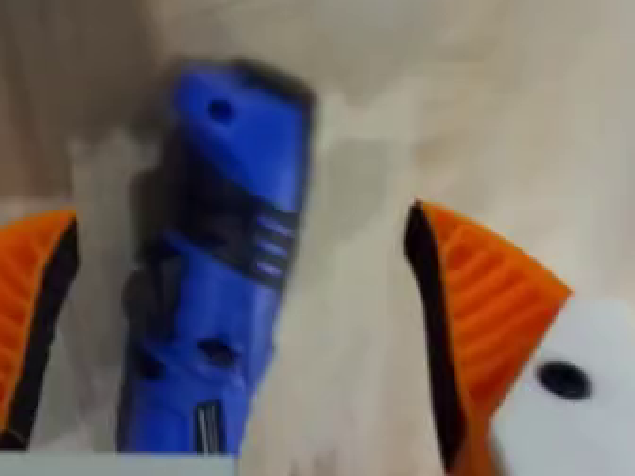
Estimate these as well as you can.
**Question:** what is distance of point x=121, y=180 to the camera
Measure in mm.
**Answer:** About 216 mm.

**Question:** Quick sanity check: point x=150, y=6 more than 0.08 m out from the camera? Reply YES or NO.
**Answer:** YES.

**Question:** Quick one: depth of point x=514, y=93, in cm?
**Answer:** About 27.1 cm.

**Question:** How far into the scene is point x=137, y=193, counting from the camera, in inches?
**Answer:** About 8.7 in.

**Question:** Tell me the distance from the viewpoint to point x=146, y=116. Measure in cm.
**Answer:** About 20.7 cm.

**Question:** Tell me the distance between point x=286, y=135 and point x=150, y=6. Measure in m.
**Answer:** About 0.053 m.

